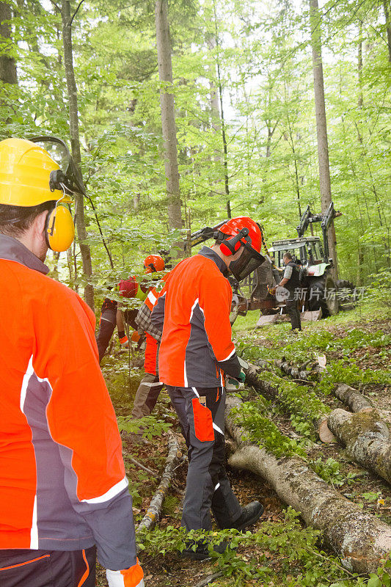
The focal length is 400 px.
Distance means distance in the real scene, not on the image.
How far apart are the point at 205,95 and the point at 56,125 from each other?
32.4 feet

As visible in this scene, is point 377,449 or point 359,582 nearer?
point 359,582

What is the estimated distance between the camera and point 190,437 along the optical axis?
3158mm

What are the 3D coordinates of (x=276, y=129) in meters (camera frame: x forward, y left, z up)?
(19.67, -4.04, 8.13)

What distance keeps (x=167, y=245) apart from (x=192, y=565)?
3756 mm

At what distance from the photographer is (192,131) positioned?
13.3 metres

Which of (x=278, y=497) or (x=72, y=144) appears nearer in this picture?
(x=278, y=497)

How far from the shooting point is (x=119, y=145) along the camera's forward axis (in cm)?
764

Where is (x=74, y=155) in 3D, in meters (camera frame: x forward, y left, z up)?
(4.73, 1.44, 1.65)

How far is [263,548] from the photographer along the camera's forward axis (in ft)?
9.96

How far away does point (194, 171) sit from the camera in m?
14.8

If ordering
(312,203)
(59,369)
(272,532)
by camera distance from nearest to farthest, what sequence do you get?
(59,369)
(272,532)
(312,203)

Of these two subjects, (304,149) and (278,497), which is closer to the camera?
(278,497)

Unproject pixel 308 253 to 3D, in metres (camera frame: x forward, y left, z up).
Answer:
(14.29, -4.07, 1.44)

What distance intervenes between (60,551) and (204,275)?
2.16 m

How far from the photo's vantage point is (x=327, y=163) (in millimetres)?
14328

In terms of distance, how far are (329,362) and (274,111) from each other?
469 inches

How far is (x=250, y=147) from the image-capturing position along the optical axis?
14.0 m

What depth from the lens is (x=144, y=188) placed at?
13.2 m

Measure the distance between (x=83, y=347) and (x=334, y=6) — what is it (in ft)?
26.1

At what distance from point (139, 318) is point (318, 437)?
8.58ft

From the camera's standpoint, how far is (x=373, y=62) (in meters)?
9.71

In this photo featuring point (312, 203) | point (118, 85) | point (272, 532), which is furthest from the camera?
point (312, 203)
